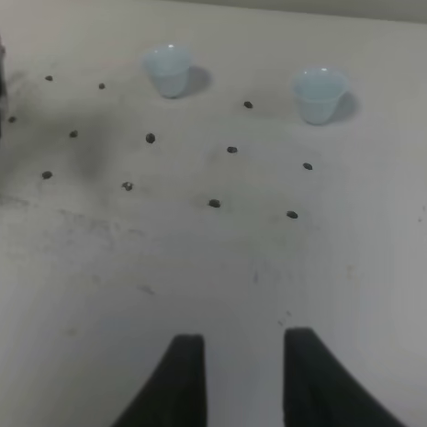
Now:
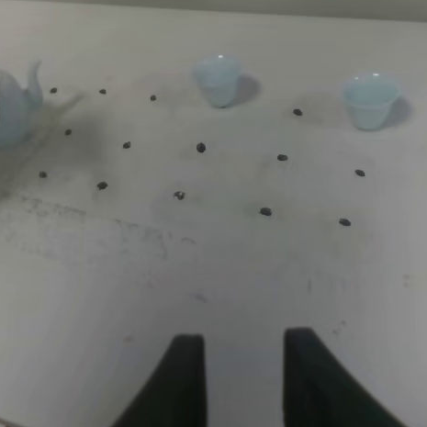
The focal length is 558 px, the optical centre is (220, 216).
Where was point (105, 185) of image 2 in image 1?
[49, 174]
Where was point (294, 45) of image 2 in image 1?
[245, 37]
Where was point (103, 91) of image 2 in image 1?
[49, 77]
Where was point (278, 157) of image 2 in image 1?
[228, 149]
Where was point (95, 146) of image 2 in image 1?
[40, 134]
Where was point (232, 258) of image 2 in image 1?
[180, 250]
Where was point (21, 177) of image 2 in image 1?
out of view
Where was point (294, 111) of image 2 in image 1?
[244, 103]
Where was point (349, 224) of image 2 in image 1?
[296, 217]
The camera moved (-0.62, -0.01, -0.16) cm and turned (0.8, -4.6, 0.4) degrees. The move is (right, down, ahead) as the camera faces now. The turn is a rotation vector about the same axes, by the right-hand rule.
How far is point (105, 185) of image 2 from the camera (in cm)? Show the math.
In image 1: (49, 174)
Lens distortion: small
Without the rotation = (49, 174) rotated by (-0.8, 4.6, -0.4) degrees = (97, 184)
Parallax in x = 97 − 105 = -8 px, too small to triangulate
Depth by eye ≈ 55.1 cm
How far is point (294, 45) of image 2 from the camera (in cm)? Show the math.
In image 1: (245, 37)
Lens distortion: small
Without the rotation = (245, 37) rotated by (-0.8, 4.6, -0.4) degrees = (289, 44)
Parallax in x = 289 − 294 = -5 px, too small to triangulate
Depth by eye ≈ 68.2 cm
